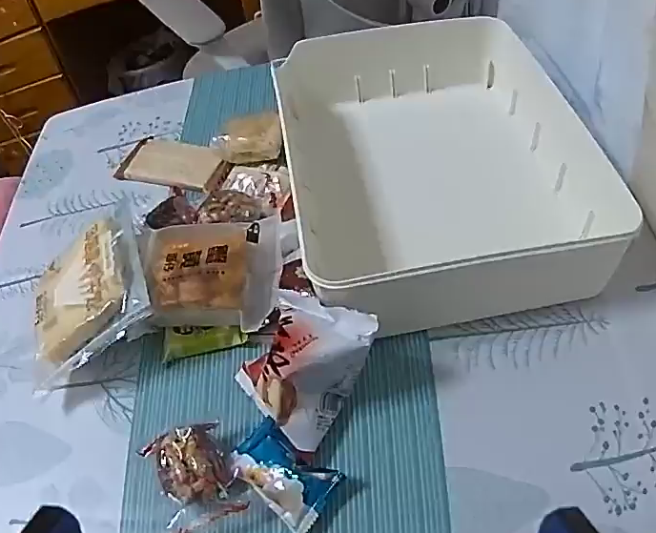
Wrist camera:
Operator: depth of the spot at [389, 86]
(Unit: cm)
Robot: 60.8 cm.
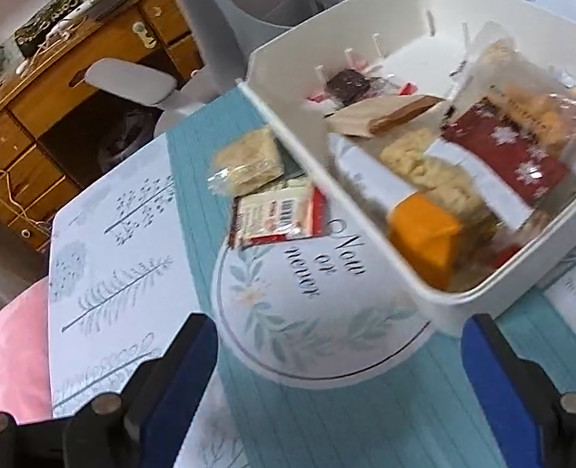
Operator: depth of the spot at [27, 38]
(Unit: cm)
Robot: 107.7 cm.
